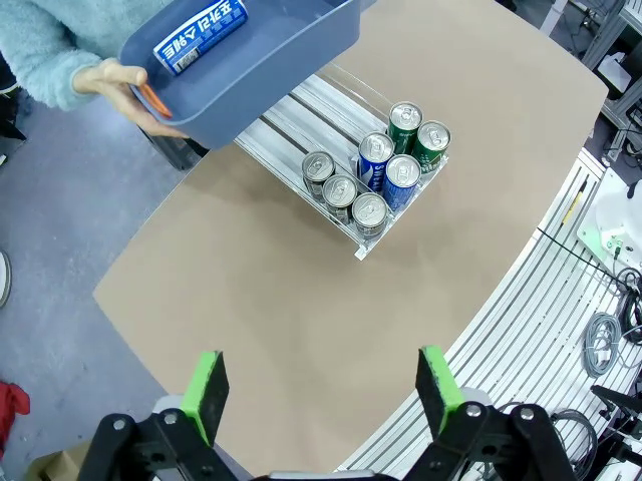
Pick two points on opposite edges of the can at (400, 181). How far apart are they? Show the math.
Actual size ≈ 4.6 cm
Edge pixels: (386, 176), (415, 188)
Apparent size = √((415 − 386)² + (188 − 176)²) = 31 px
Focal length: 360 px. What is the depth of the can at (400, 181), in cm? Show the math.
Distance from the camera = focal length × actual size / apparent size = 360 × 4.6 / 31 = 53.4 cm
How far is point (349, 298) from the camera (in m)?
0.619
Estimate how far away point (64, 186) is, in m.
1.715
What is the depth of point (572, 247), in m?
0.718
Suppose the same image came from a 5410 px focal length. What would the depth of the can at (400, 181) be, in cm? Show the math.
Distance from the camera = focal length × actual size / apparent size = 5410 × 4.6 / 31 = 802.8 cm
